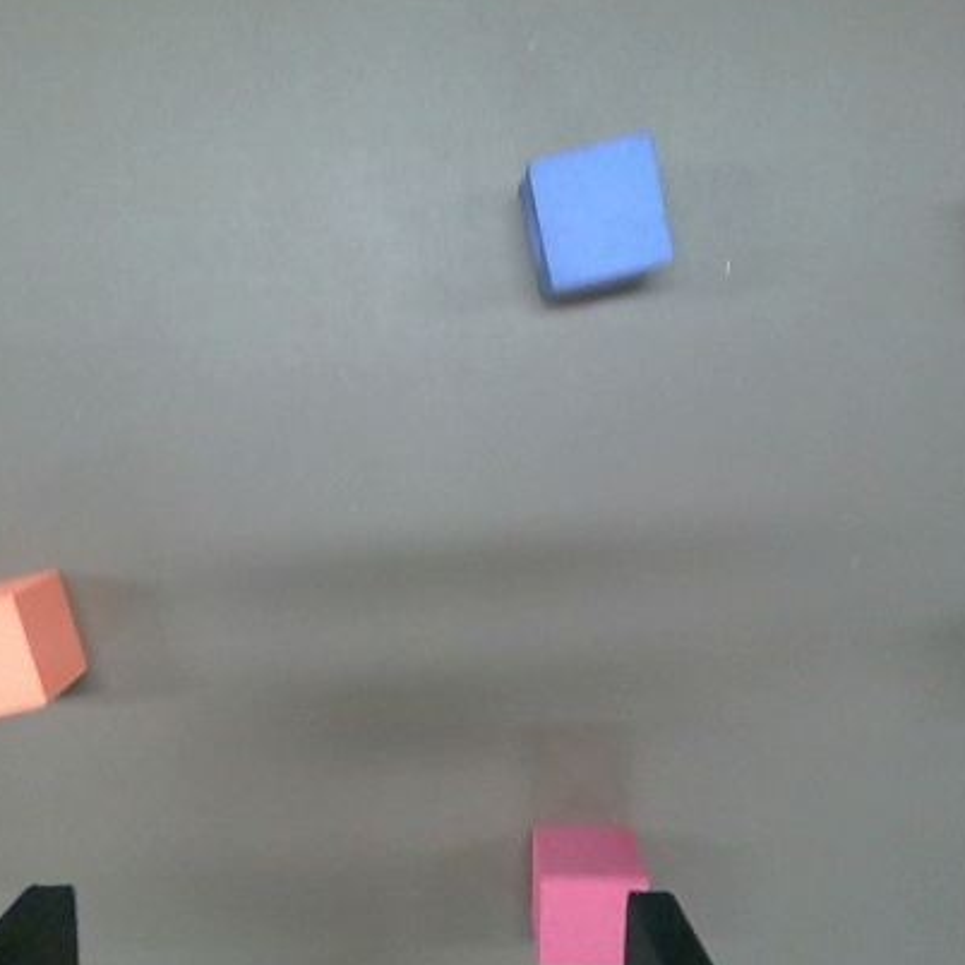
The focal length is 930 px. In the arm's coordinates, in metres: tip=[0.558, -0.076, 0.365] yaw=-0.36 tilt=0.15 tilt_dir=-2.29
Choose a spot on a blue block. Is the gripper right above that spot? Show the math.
Blue block: pixel (594, 212)
Going straight down, the gripper lands at: (429, 520)
Error right in the picture ≈ 0.080 m
Error up in the picture ≈ 0.156 m
Picture right, in the arm's axes = (cos(yaw), sin(yaw)) = (cos(-0.36), sin(-0.36)) = (0.936, -0.352)
Picture up, in the arm's axes = (-sin(yaw), cos(yaw)) = (0.352, 0.936)
Move = error right × picture right + error up × picture up = 0.080 × (0.936, -0.352) + 0.156 × (0.352, 0.936) = (0.130, 0.118) m
Goal = tip + move = (0.558, -0.076) + (0.130, 0.118) = (0.688, 0.042) m
Length of the move = √(0.130² + 0.118²) = 0.176 m
Lined up (within 0.02 m)? 0.176 ≥ 0.02, so no
